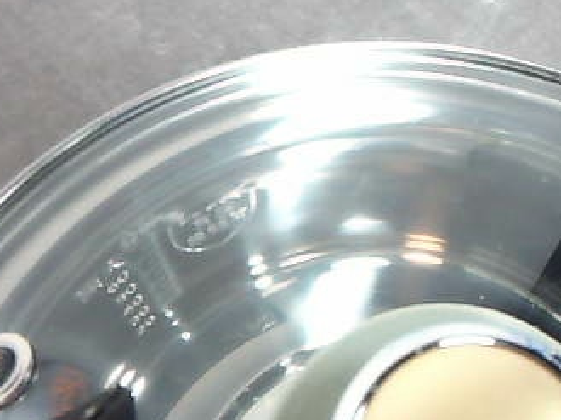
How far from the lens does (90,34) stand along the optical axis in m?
0.39

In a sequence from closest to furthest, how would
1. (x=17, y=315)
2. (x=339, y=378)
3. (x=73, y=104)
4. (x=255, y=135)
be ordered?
(x=339, y=378)
(x=17, y=315)
(x=255, y=135)
(x=73, y=104)

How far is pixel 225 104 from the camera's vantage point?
0.21 m

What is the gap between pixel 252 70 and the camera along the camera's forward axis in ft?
0.71

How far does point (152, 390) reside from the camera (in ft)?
0.72

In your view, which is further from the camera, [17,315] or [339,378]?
[17,315]

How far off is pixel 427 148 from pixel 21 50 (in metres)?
0.24

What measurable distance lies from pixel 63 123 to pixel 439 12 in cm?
18.7

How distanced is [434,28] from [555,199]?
18.9 cm

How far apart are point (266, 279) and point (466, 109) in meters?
0.08

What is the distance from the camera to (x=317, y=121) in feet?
0.72

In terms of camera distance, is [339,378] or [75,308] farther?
[75,308]

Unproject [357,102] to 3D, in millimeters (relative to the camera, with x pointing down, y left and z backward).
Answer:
(-30, -22, -217)

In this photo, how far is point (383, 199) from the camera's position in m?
0.23

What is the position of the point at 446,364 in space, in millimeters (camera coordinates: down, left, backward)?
(25, -26, -120)

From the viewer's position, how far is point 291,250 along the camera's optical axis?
0.757 ft

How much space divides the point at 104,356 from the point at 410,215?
0.308ft

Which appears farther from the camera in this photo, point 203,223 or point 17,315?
point 203,223

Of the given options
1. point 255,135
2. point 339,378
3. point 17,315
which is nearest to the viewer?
point 339,378

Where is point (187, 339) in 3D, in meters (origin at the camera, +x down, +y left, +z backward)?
(0.037, 0.026, -0.225)

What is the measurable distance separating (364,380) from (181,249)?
107 millimetres

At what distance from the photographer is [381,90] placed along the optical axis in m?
0.22

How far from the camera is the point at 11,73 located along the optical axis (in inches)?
15.04
